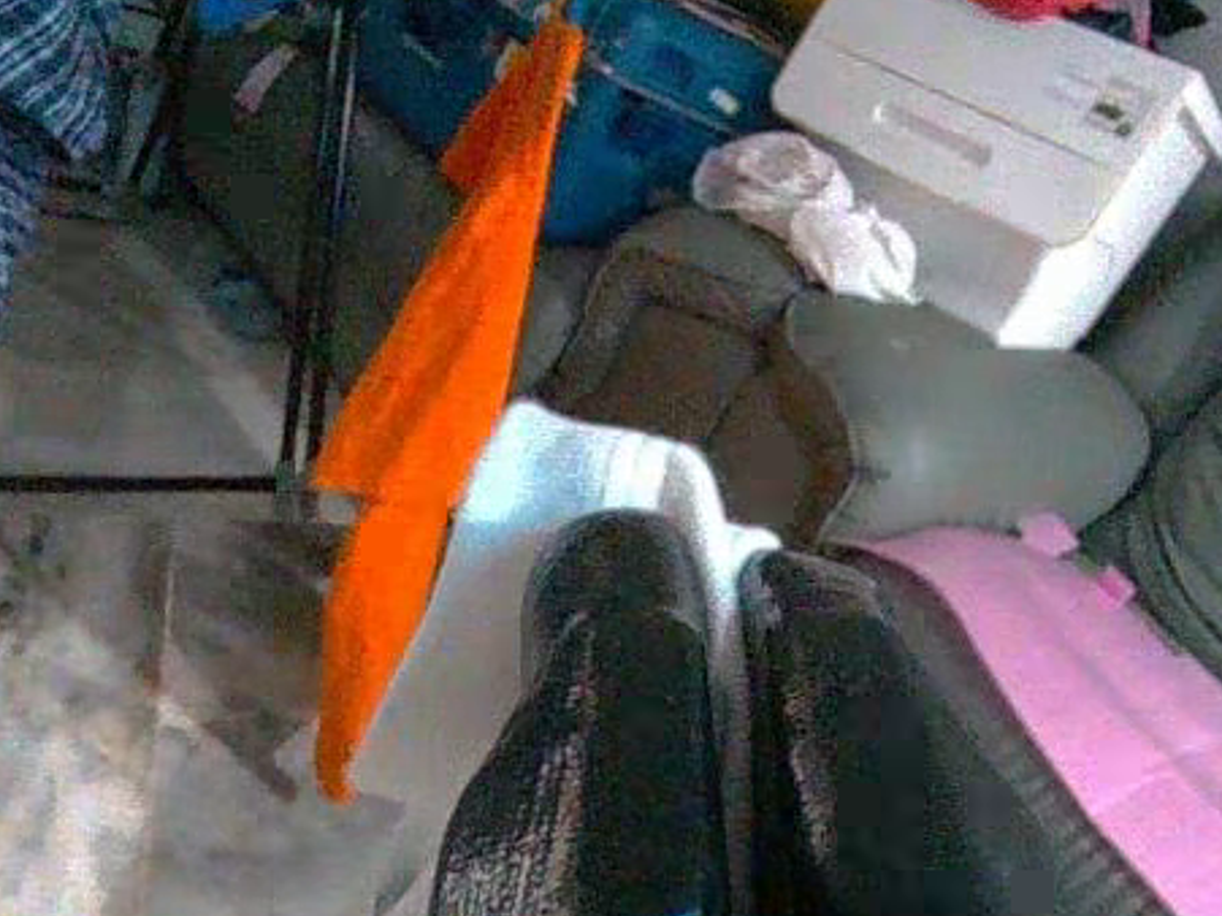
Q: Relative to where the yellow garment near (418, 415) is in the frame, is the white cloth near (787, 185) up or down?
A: Up
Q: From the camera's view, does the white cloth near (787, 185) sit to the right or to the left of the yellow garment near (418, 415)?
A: Right
